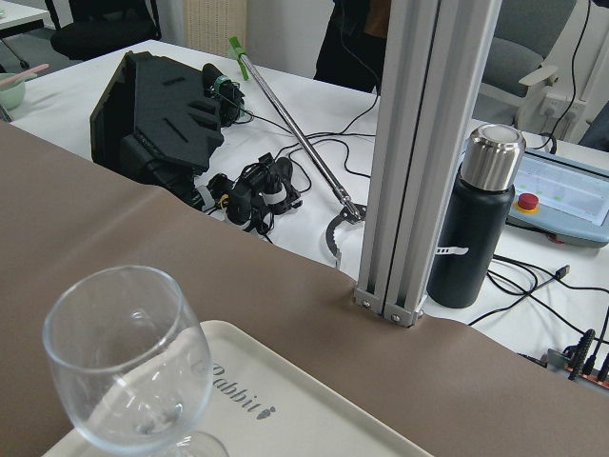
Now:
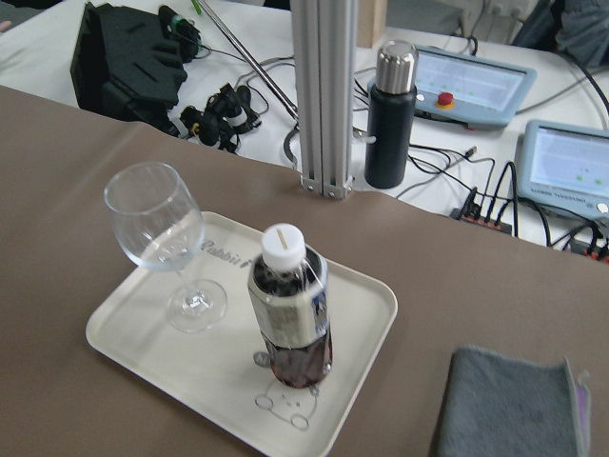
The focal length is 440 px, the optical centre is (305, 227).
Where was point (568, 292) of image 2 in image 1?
out of view
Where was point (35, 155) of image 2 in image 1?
[23, 212]
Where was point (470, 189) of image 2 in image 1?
[567, 324]
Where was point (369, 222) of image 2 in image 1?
[450, 369]
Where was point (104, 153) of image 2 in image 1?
[106, 220]
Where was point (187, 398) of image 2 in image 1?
out of view
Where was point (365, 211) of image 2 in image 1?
[443, 351]
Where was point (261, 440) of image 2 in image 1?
out of view
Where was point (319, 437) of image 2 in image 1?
out of view
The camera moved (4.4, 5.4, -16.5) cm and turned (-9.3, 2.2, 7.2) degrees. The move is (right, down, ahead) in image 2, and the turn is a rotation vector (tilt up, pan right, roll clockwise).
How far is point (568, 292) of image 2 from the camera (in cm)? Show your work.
Match in image 1: out of view, so can't triangulate
Estimated depth ≈ 51.1 cm
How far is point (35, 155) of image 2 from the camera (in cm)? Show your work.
Match in image 1: (23, 212)
Lens distortion: small
Corrected for the turn = (23, 212) rotated by (9.3, -2.2, -7.2) degrees = (-9, 177)
Disparity in x = -9 - 35 = -44 px
Pixels from centre = -9 - 305 = -314 px
Depth = (focal length · move right - pixels from centre · move ahead) / disparity = (440 · 4.4 - (-314) · (-16.5)) / (-44) = (1936 - 5181) / (-44) = -3245 / (-44) = 73.8 cm
